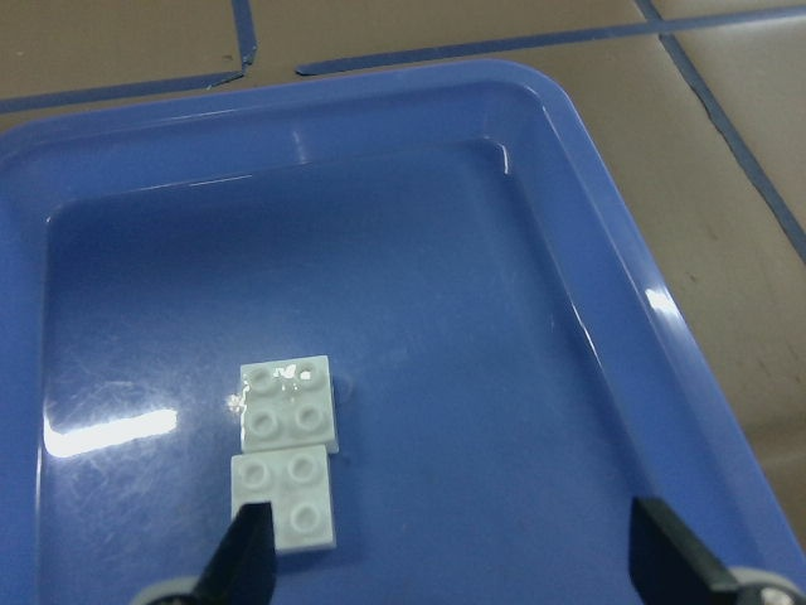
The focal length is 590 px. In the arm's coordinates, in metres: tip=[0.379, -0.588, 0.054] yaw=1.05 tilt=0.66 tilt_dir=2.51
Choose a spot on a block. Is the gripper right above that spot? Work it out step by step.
Block: pixel (290, 479)
Spot straight below the gripper: (428, 547)
Offset right in the image: about -0.048 m
Offset up in the image: about 0.019 m
Image right, in the arm's axes = (cos(yaw), sin(yaw)) = (cos(1.05), sin(1.05)) = (0.498, 0.867)
Image up, in the arm's axes = (-sin(yaw), cos(yaw)) = (-0.867, 0.498)
Move = offset right * image right + offset up * image up = -0.048 * (0.498, 0.867) + 0.019 * (-0.867, 0.498) = (-0.040, -0.032) m
Target = tip + move = (0.379, -0.588) + (-0.040, -0.032) = (0.339, -0.620) m
Length of the move = sqrt((-0.040)^2 + (-0.032)^2) = 0.051 m
Lined up (within 0.02 m)? 0.051 >= 0.02, so no
